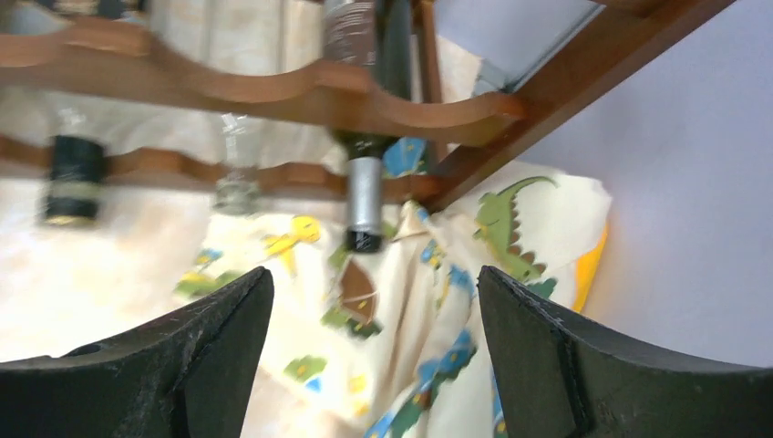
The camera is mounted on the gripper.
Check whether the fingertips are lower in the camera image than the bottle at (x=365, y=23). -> yes
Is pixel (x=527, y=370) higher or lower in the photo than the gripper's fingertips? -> lower
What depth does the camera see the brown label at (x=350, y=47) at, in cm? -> 29.0cm
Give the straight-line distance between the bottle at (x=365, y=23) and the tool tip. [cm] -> 22.6cm
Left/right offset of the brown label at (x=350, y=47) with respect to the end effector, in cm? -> left by 2.2cm
